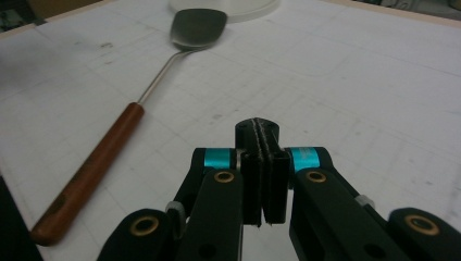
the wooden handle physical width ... 0.7 inches
